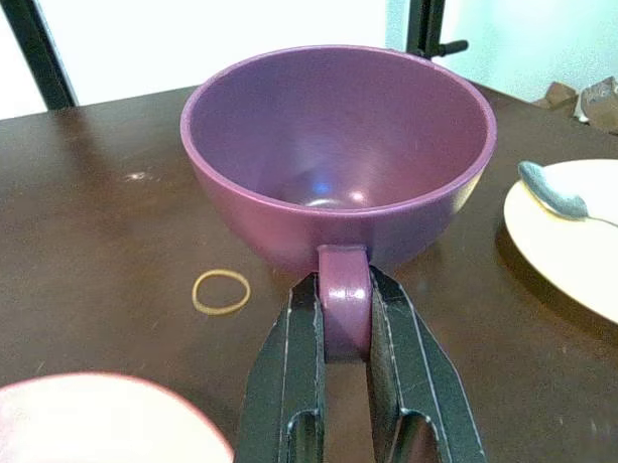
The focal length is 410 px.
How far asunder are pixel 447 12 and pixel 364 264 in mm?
1279

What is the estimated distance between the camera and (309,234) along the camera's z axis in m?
0.102

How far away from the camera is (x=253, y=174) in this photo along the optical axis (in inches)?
6.85

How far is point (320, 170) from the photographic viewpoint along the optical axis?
0.191 meters

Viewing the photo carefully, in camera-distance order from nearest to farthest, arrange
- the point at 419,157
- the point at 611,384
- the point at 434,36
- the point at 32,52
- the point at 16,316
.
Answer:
1. the point at 419,157
2. the point at 611,384
3. the point at 16,316
4. the point at 32,52
5. the point at 434,36

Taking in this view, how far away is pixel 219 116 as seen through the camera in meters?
0.148

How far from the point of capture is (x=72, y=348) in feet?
0.854

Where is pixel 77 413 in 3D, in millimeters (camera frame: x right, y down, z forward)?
(-114, 90, 202)

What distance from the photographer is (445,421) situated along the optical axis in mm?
64

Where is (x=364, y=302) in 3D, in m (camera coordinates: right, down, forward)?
(0.012, 0.016, 0.091)

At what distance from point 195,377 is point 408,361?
195mm

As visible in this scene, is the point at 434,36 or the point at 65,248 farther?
the point at 434,36

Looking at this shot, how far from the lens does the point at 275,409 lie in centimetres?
6.7

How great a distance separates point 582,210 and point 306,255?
0.979ft

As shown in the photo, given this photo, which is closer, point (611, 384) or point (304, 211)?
point (304, 211)

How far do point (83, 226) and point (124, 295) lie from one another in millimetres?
103

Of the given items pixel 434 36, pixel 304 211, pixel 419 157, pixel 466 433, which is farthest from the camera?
pixel 434 36

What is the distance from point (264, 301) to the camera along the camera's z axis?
275mm

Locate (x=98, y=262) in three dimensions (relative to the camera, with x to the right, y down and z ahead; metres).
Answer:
(-0.165, 0.024, 0.320)

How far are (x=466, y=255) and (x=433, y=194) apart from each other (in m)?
0.220

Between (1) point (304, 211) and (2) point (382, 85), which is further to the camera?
(2) point (382, 85)

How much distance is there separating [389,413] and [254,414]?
2.3 cm

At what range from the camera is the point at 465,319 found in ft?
0.847
